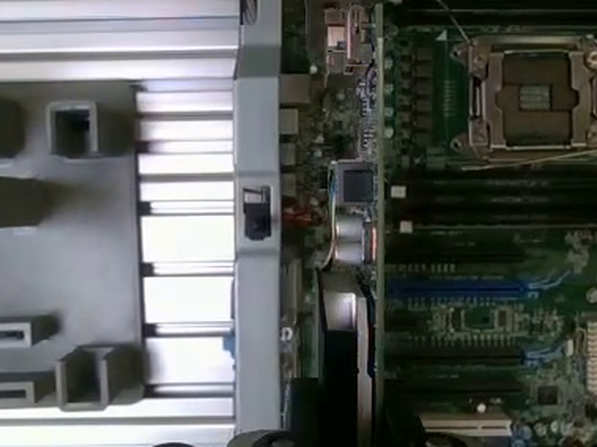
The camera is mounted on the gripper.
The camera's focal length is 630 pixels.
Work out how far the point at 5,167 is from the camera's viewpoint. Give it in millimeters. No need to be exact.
393
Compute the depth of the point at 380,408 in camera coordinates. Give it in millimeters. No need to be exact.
150
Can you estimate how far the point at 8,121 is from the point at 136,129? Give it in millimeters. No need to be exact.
78
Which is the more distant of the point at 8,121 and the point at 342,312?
point at 8,121
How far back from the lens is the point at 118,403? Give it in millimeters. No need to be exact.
398
